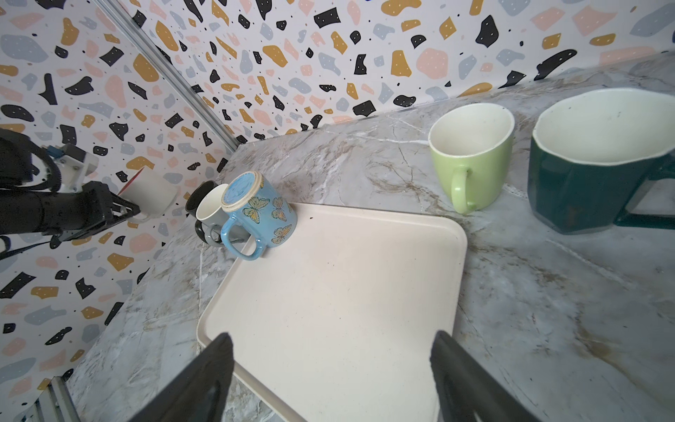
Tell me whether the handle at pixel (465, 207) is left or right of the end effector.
right
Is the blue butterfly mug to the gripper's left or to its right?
left
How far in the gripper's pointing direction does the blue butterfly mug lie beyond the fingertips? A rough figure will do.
28 centimeters
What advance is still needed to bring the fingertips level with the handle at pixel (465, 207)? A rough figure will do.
16 centimeters
